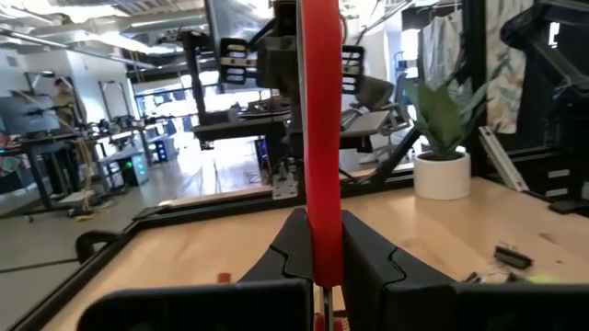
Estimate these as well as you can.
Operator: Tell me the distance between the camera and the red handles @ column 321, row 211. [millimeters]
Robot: 86 mm
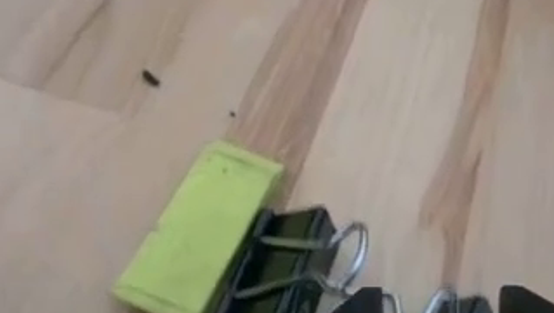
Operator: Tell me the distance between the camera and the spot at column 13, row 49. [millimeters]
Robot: 175 mm
